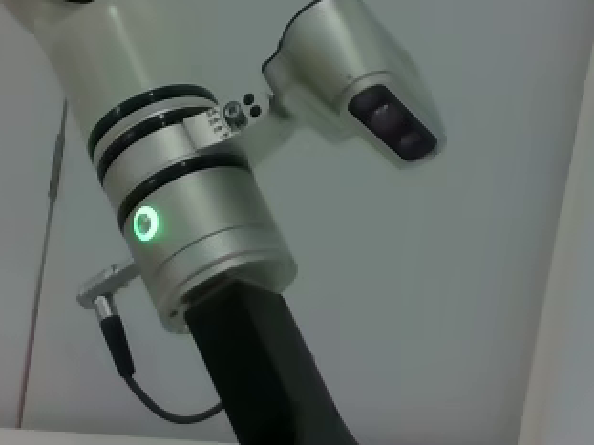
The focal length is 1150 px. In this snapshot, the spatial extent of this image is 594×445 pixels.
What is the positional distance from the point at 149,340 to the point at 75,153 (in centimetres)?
14.0

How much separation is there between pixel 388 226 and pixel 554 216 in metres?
0.126

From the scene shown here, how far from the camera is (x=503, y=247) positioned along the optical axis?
854 mm

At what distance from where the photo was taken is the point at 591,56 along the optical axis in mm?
840

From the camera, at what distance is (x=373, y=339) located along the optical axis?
0.841 metres

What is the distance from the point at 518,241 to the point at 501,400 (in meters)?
0.118

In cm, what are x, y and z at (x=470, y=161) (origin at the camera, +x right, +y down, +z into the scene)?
(12.6, -4.4, 83.8)

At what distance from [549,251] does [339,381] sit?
182mm

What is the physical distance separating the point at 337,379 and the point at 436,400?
79 mm

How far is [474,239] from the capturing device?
2.784 ft

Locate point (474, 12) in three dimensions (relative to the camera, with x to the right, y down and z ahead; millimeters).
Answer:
(126, -149, 818)

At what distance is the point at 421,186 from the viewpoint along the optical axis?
0.831m

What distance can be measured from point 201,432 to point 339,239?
16.6 centimetres

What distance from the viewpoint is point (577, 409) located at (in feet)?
2.625

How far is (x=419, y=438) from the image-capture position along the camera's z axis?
854 mm

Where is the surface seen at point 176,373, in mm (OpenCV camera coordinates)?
(-83, 104, 804)

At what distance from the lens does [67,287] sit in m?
0.768

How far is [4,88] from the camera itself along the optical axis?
2.397 ft
